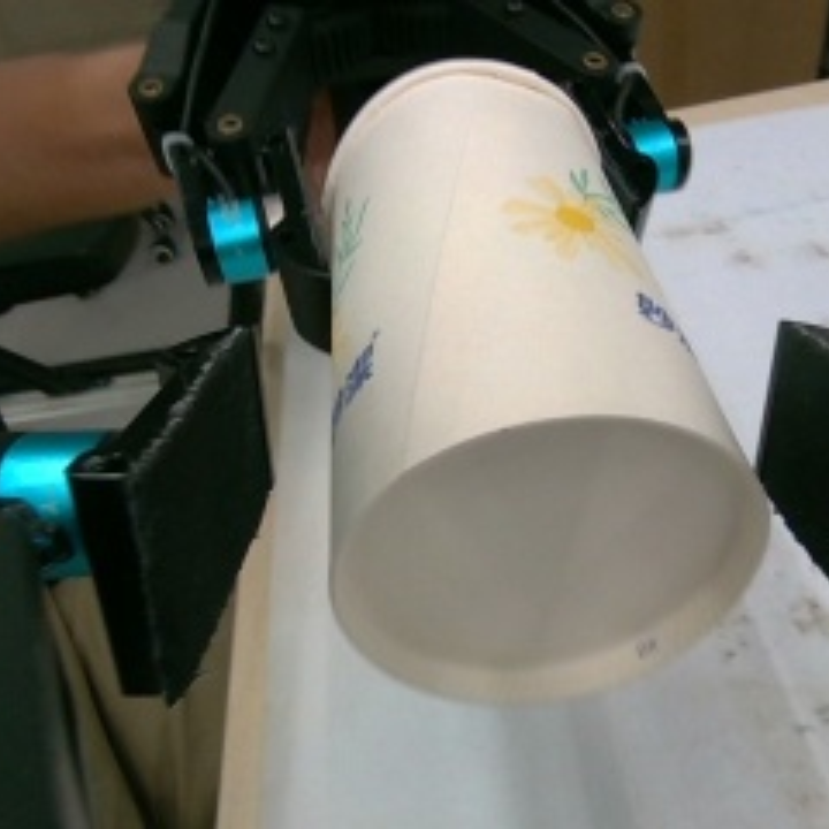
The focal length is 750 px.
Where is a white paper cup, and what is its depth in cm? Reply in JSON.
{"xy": [550, 502], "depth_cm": 8.0}
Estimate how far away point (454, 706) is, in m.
0.23
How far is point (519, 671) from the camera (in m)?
0.10
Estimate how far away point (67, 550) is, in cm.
7.4
